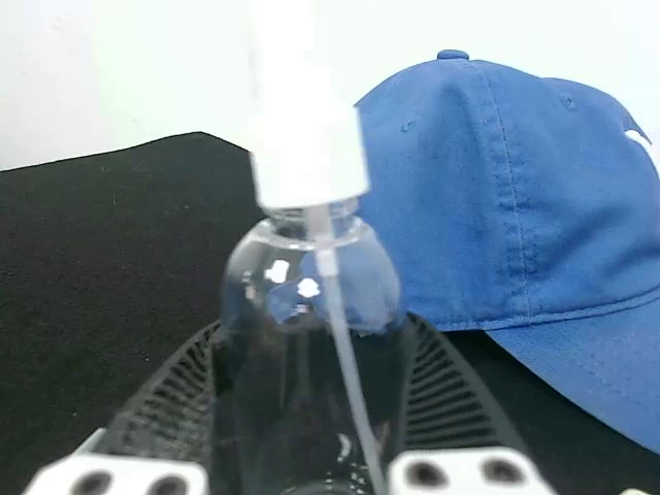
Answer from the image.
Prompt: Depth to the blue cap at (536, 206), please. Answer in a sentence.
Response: From the lens, the blue cap at (536, 206) is about 0.189 meters away.

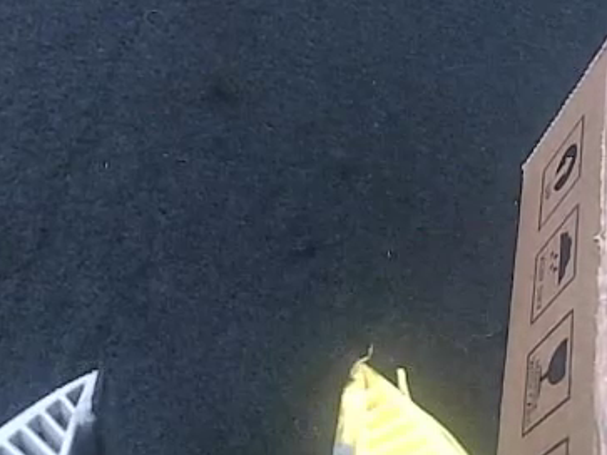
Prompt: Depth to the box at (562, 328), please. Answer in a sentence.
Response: From the lens, the box at (562, 328) is about 0.185 meters away.

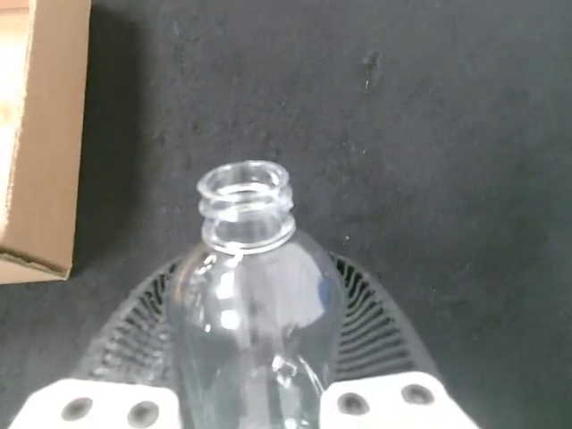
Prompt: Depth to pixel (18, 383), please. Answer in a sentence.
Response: From the lens, pixel (18, 383) is about 0.160 meters away.

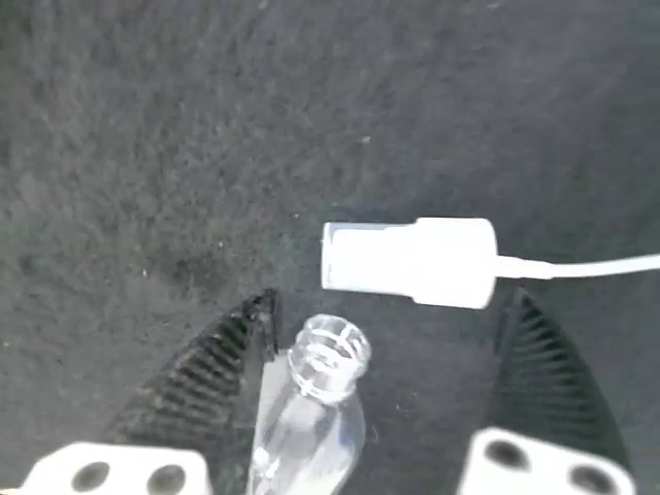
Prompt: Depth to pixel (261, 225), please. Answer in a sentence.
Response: From the lens, pixel (261, 225) is about 0.129 meters away.

